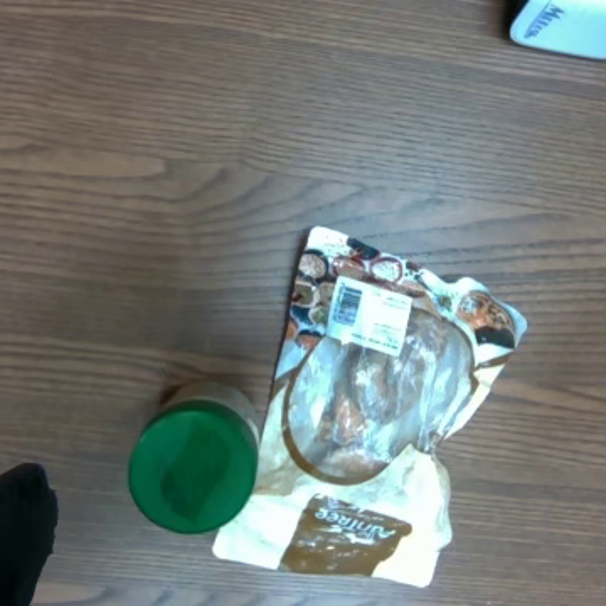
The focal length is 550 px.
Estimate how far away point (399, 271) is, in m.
0.354
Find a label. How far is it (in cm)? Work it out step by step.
Location: (367, 310)
Edges: (331, 305), (406, 326)
Apparent size = √((406 − 331)² + (326 − 305)²) = 78 px
Real size ≈ 4.8 cm
Distance from the camera = focal length × real size / apparent size = 550 × 4.8 / 78 = 33.8 cm
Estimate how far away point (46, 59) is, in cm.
34.4
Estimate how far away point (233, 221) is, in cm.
36.0
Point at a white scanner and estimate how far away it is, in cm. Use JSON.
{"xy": [584, 27], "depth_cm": 34.4}
